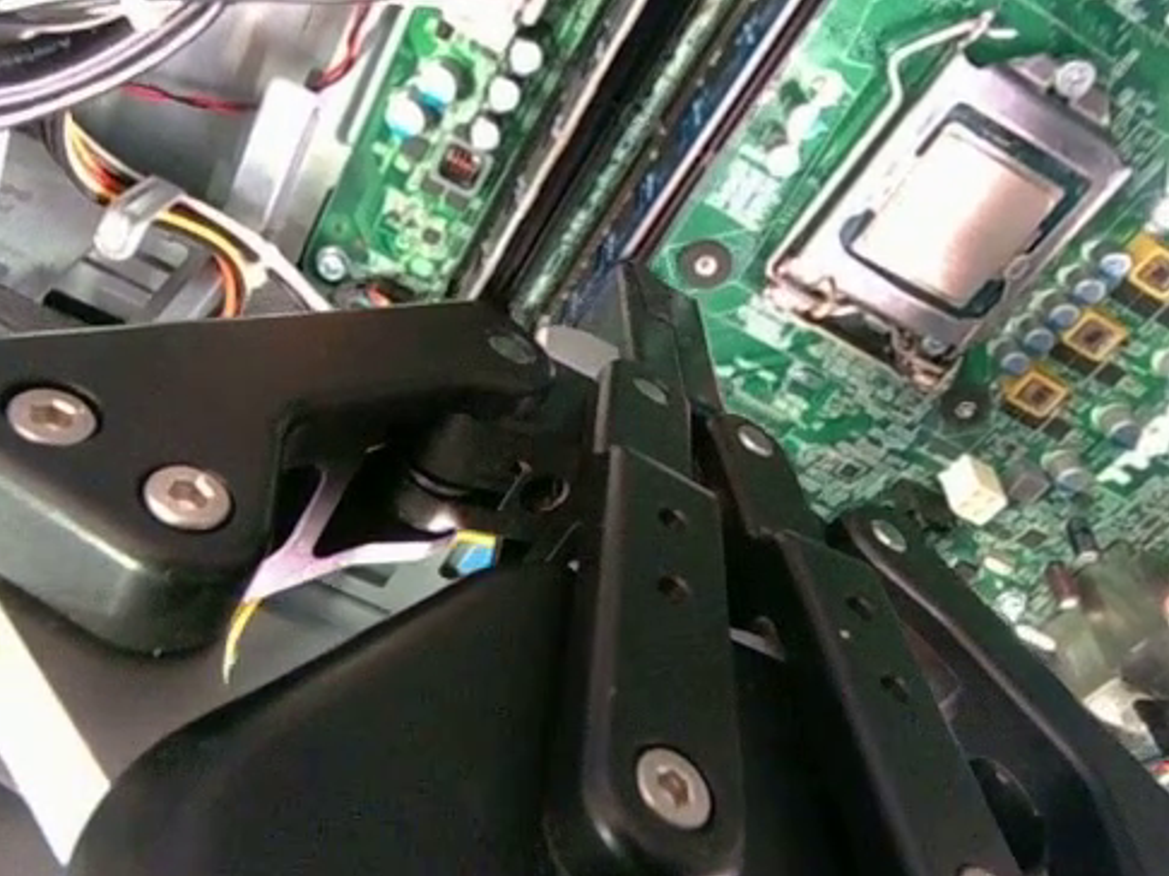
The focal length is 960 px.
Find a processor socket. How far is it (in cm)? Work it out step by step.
Position in the image: (934, 232)
Endpoints: (859, 315), (1053, 95)
Span in pixels = sqrt((1053 - 859)**2 + (315 - 95)**2) = 293 px
Real span ~ 5.9 cm
Depth = focal length * real span / span in pixels = 960 * 5.9 / 293 = 19.3 cm
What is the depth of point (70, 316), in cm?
24.2
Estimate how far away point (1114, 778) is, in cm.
9.4
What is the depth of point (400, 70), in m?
0.196
